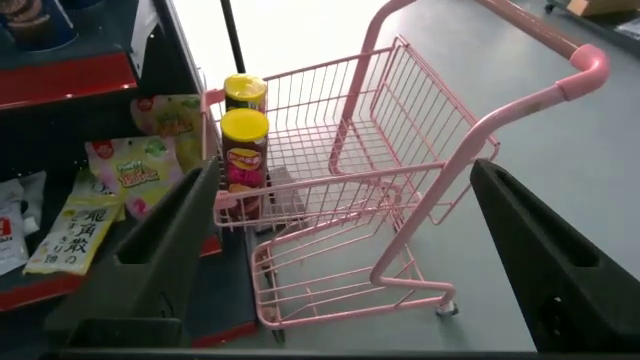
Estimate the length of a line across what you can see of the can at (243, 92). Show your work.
Real span ≈ 6.3 cm
Opposite edges: (225, 91), (265, 94)
Span in the image = sqrt((265 - 225)^2 + (94 - 91)^2) = 40 px
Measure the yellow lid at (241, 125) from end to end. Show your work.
Real span ≈ 6.7 cm
Opposite edges: (220, 125), (268, 125)
Span in the image = 268 - 220 = 48 px
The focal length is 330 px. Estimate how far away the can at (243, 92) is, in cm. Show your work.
Distance from the camera = focal length * real span / span in the image = 330 * 6.3 / 40 = 52.0 cm
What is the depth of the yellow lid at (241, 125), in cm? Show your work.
Distance from the camera = focal length * real span / span in the image = 330 * 6.7 / 48 = 46.1 cm
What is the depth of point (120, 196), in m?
0.66
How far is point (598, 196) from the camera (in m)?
1.48
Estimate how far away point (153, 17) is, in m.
0.55
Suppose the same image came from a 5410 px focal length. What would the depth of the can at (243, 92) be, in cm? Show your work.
Distance from the camera = focal length * real span / span in the image = 5410 * 6.3 / 40 = 852.1 cm
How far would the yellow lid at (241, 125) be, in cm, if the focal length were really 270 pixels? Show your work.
Distance from the camera = focal length * real span / span in the image = 270 * 6.7 / 48 = 37.7 cm
